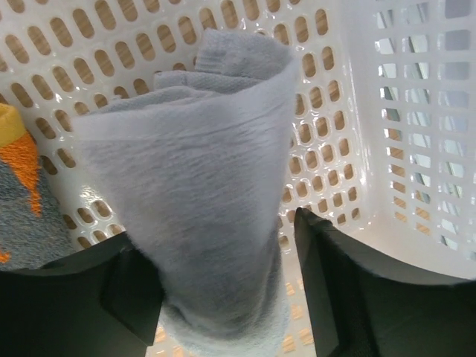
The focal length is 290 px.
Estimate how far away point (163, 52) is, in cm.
12.8
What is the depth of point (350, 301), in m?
0.073
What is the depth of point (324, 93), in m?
0.147
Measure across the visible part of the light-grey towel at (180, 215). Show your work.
True size ~ 11.0 cm
Edge pixels: (175, 339), (186, 71)
Size in the image = sqrt((186 - 175)**2 + (339 - 71)**2) = 268 px
